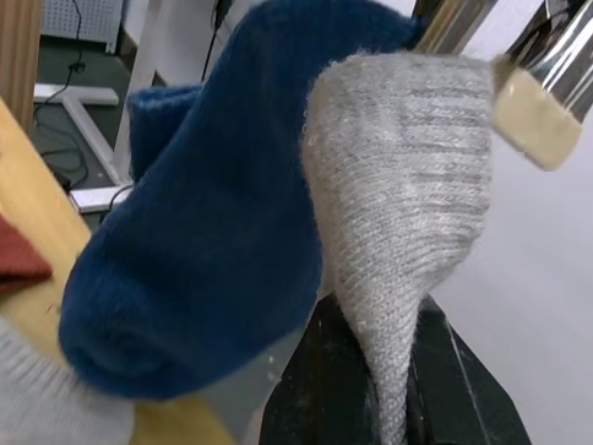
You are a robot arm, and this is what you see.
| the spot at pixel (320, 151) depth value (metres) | 0.076 |
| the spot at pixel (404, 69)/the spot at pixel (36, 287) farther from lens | spot at pixel (36, 287) |
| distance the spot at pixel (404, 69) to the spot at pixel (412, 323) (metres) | 0.040 |
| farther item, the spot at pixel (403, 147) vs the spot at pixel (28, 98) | spot at pixel (28, 98) |
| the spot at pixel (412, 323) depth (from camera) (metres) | 0.067 |
